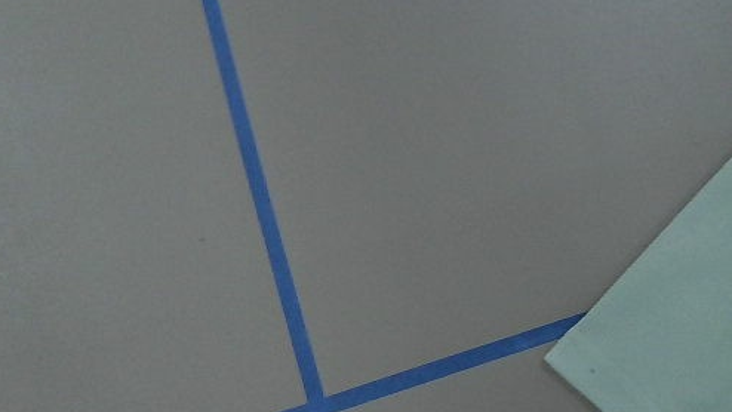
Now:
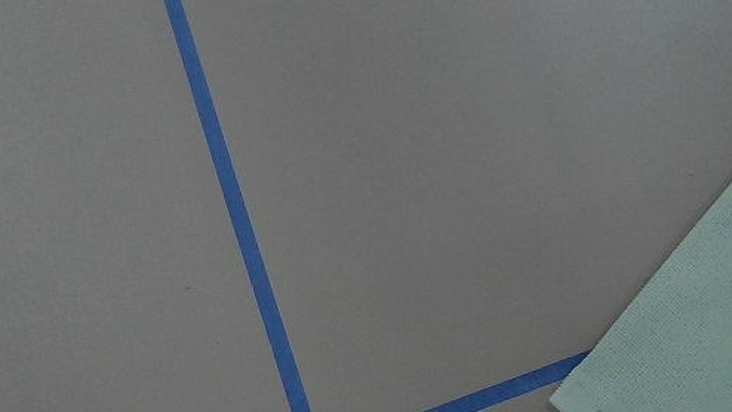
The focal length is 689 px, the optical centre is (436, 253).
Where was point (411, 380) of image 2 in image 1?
[412, 334]
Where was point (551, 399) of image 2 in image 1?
[547, 357]
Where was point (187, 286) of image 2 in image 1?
[200, 237]
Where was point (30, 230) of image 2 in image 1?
[52, 179]
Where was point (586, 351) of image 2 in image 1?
[583, 313]
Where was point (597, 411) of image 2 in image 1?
[591, 370]
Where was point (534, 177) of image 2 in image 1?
[539, 141]
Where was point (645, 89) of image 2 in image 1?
[654, 57]
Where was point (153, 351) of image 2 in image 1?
[166, 298]
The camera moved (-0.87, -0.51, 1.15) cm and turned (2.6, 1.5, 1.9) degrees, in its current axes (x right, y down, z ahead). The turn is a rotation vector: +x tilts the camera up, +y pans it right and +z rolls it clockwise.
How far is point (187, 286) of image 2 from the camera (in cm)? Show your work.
Match in image 1: (200, 237)
Lens distortion: small
With the camera's turn undone = (200, 237) rotated by (-2.6, -1.5, -1.9) degrees = (180, 276)
Parallax in y = 276 - 286 = -10 px
Pixels from centre = 276 - 253 = 23 px
Depth = (focal length · move down - pixels from centre · move ahead) / parallax = (689 · (-0.51) - 23 · 1.15) / (-10) = (-351.39 - 26.45) / (-10) = -377.84 / (-10) = 37.8 cm
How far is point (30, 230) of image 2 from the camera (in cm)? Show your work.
Match in image 1: (52, 179)
Lens distortion: small
With the camera's turn undone = (52, 179) rotated by (-2.6, -1.5, -1.9) degrees = (28, 223)
Parallax in y = 223 - 230 = -7 px, too small to triangulate
Depth by eye ≈ 38.8 cm
